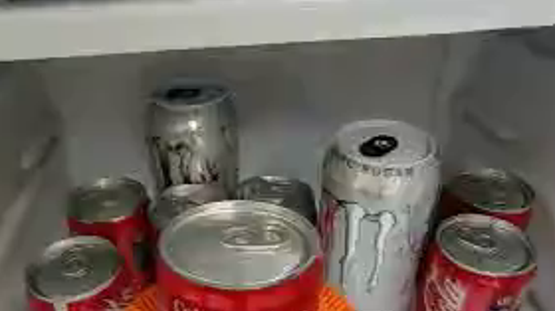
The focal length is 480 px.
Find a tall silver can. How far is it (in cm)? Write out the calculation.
Pixel: (381, 169)
Opposite edges: (321, 215), (424, 236)
Size in pixels = sqrt((424 - 321)^2 + (236 - 215)^2) = 105 px
True size ≈ 5.9 cm
Depth = focal length * true size / size in pixels = 480 * 5.9 / 105 = 27.0 cm
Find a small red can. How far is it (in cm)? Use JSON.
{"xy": [76, 280], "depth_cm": 25.9}
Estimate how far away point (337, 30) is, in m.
0.161
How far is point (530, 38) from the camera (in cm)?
34.2
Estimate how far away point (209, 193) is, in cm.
33.3
